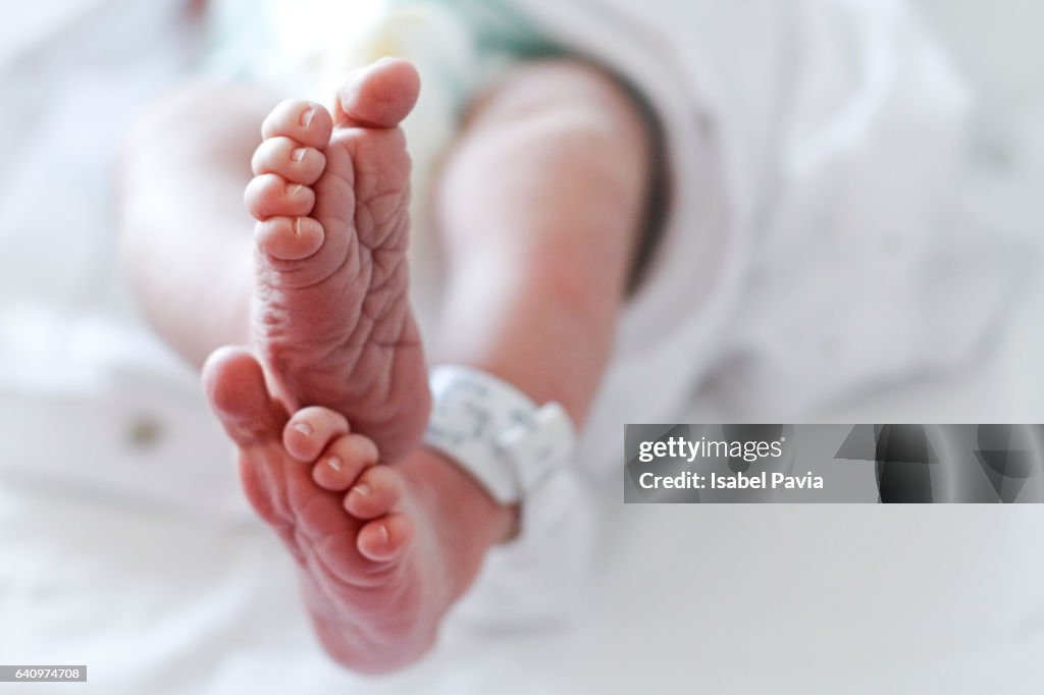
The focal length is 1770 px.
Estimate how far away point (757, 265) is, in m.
0.504
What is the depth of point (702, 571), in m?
0.433
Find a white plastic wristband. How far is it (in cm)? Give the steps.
Position in the image: (497, 431)
Edges: (431, 389), (558, 469)
Size in the image = √((558 - 431)² + (469 - 389)²) = 150 px
Actual size ≈ 3.2 cm
Depth = focal length · actual size / size in the image = 1770 · 3.2 / 150 = 37.8 cm
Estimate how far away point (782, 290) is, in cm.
50.0
